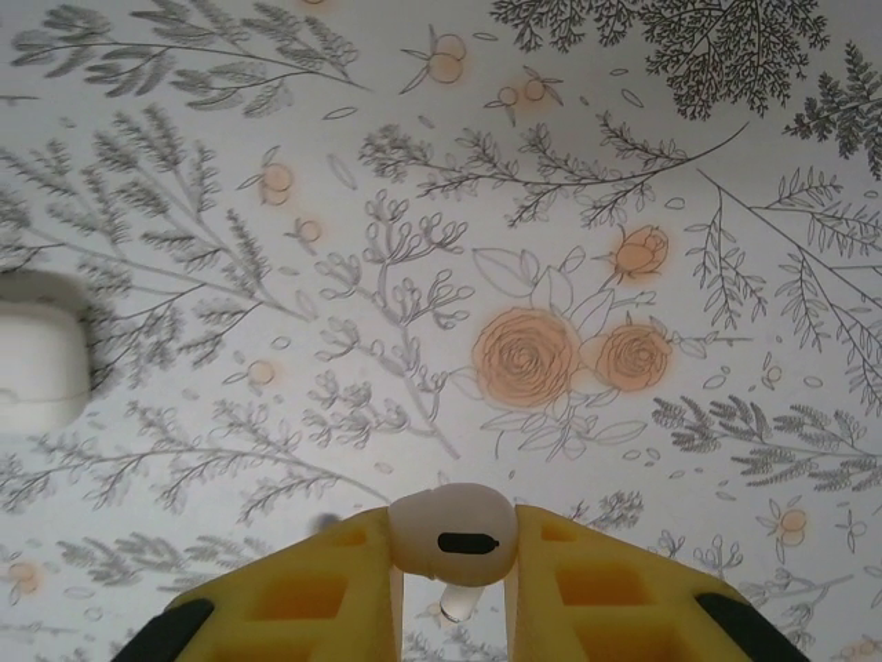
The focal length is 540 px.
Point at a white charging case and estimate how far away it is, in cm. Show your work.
Location: (44, 357)
Endpoints: (44, 305), (44, 432)
Size in pixels = 432 - 305 = 127 px
Real size ≈ 4.2 cm
Distance from the camera = focal length · real size / size in pixels = 540 · 4.2 / 127 = 17.9 cm
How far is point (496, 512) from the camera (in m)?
0.080
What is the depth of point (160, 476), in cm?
20.5
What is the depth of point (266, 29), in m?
0.170
